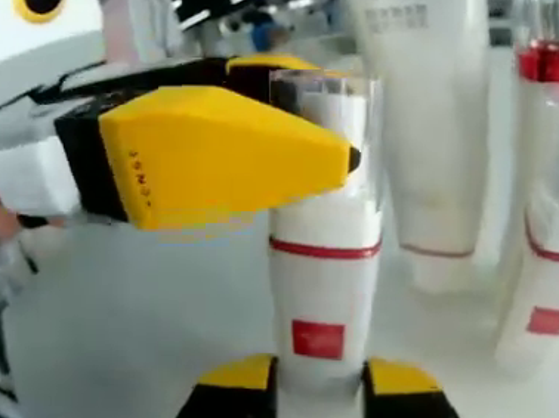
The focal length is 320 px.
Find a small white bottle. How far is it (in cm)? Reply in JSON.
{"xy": [324, 235], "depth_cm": 7.2}
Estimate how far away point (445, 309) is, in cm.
15.4
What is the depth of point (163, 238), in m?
0.29
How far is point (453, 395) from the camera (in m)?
0.12
